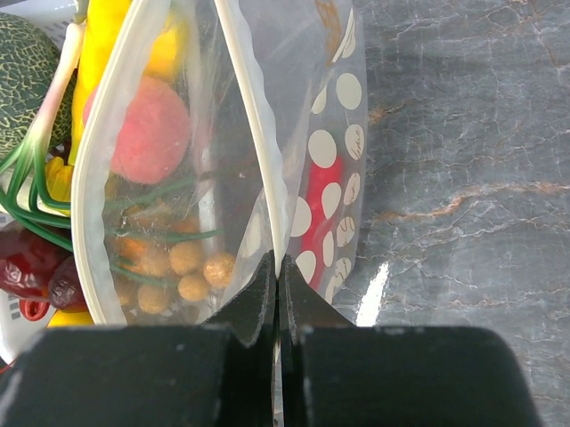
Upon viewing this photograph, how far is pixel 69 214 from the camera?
0.28 metres

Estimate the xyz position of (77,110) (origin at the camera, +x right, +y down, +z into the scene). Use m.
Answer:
(-0.168, -0.085, 0.282)

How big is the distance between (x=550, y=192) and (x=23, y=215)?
449mm

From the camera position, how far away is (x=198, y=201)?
285mm

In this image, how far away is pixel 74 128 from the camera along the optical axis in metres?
0.29

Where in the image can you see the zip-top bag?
[334, 133]

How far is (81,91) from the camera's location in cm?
27.6

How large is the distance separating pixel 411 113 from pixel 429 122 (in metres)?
0.02

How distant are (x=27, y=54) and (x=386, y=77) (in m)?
0.30

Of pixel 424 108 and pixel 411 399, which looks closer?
pixel 411 399

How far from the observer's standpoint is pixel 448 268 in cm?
33.8

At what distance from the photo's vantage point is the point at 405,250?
34.7 cm

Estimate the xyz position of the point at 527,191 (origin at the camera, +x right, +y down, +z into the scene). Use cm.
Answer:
(22.2, -2.1, 31.3)

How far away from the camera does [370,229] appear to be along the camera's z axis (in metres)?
0.35

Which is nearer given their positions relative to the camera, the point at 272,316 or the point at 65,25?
the point at 272,316

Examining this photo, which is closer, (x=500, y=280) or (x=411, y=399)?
(x=411, y=399)

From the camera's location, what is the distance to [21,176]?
0.900ft

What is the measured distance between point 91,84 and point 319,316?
10.90 inches
